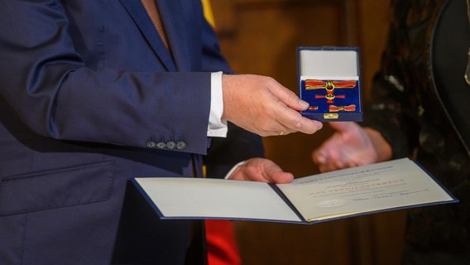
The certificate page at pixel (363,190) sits 4.6 feet from the camera.
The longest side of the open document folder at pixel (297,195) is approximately 1.3 feet.
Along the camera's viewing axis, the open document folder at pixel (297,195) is 4.7 feet out.
